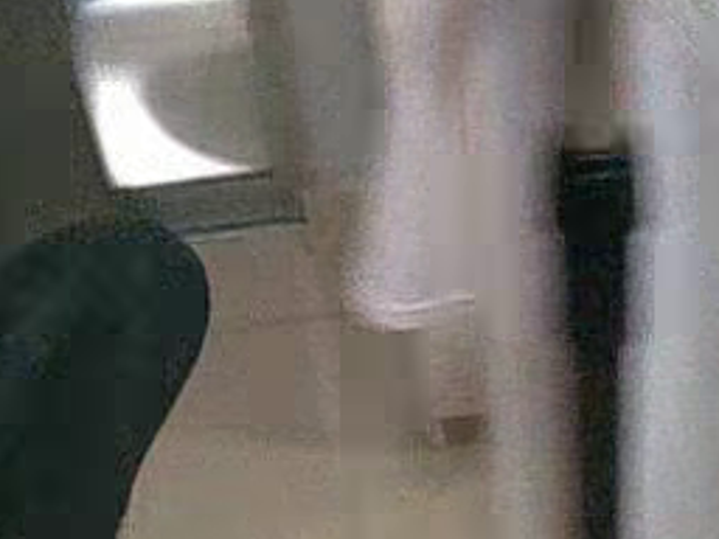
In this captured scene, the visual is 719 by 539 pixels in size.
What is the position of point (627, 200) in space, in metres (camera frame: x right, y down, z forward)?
(0.078, -0.020, 0.330)

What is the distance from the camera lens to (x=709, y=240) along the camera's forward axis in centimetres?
41.6

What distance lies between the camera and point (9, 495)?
69 millimetres

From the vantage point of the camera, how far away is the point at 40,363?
7.3 centimetres

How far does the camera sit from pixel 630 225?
1.102 feet

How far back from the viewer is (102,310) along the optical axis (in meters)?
0.08

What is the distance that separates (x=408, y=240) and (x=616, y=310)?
15.3 cm

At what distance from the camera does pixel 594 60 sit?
0.30 m

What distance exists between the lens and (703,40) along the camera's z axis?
36.9cm

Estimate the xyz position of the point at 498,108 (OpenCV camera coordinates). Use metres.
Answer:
(0.054, -0.063, 0.440)

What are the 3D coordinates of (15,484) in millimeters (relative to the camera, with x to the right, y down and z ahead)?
(-20, 13, 70)

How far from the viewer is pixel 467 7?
0.42 metres

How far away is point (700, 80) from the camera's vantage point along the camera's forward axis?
378 millimetres
